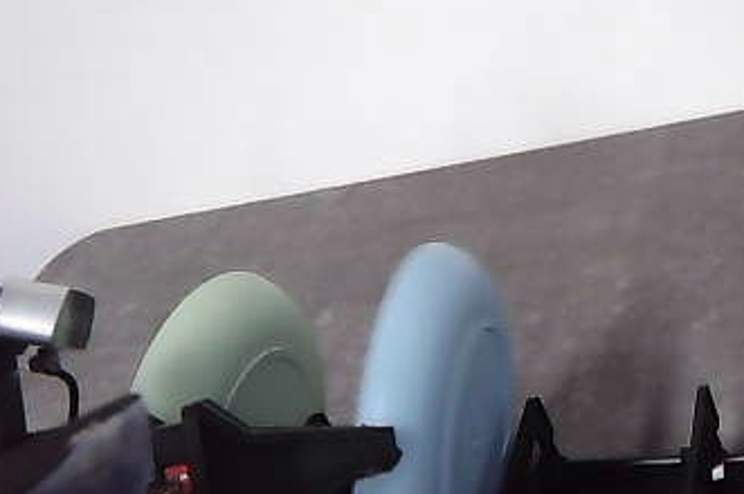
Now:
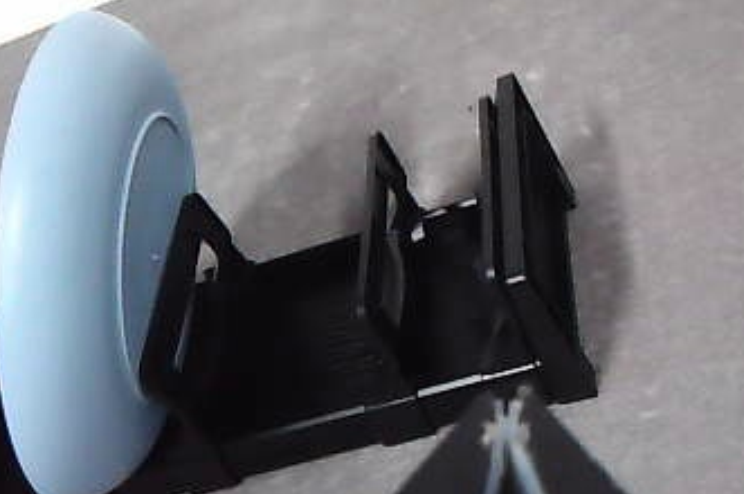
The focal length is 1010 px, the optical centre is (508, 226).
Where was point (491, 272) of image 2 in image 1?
out of view
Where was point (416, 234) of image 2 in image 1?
[716, 474]
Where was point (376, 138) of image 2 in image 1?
[704, 389]
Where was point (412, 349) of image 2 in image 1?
out of view
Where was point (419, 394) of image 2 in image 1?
out of view
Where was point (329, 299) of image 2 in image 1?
out of view
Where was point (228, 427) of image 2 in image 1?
out of view
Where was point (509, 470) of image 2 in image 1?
on the gripper
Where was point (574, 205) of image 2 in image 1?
out of view
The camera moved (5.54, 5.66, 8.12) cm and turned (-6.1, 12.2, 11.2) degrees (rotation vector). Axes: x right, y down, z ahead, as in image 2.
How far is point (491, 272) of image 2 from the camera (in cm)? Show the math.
In image 1: out of view, so can't triangulate
Depth ≈ 36.0 cm
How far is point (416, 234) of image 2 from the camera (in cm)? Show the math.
In image 1: (716, 474)
Lens distortion: small
Without the rotation = (716, 474) rotated by (6.1, -12.2, -11.2) degrees = (529, 336)
Disparity in x = 529 - 416 = 113 px
Pixels from centre = 529 - 508 = 21 px
Depth = (focal length * move right - pixels from centre * move ahead) / disparity = (1010 * 5.54 - 21 * 8.12) / 113 = (5595.4 - 170.52) / 113 = 5424.88 / 113 = 48.0 cm
